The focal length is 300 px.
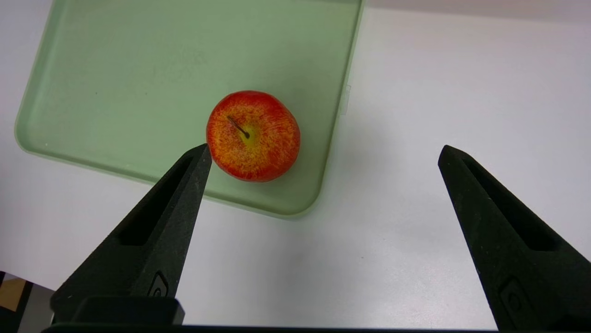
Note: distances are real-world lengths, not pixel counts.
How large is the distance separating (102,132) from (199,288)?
21.1 cm

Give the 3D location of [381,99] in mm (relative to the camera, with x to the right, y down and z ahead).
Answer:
(81, -67, 289)

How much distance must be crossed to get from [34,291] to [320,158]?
1.608 feet

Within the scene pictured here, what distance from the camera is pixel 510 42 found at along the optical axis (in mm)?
273

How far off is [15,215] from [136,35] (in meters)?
0.260

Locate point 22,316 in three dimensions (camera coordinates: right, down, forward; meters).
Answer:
(-0.422, 0.227, 0.457)

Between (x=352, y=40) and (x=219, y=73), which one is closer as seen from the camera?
(x=352, y=40)

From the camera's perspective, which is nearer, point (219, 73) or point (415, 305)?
point (415, 305)

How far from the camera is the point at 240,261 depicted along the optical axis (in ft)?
0.968

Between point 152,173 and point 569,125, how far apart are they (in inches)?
15.76

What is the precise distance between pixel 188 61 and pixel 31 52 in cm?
23.0

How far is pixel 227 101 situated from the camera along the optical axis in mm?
241

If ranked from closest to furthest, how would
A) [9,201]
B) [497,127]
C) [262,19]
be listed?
[497,127], [262,19], [9,201]

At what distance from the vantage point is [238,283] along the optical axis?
293 millimetres

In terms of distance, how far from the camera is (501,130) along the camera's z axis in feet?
0.869

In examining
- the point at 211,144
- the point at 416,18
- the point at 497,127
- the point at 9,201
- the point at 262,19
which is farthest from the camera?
the point at 9,201

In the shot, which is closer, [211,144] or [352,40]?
[211,144]

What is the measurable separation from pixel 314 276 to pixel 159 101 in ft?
0.825

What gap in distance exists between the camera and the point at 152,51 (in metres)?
0.345

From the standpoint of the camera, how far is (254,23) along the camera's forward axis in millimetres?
324

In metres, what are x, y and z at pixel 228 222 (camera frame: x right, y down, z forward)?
(-0.070, 0.055, 0.303)

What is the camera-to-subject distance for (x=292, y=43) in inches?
12.29

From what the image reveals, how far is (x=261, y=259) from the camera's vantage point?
29.1 cm
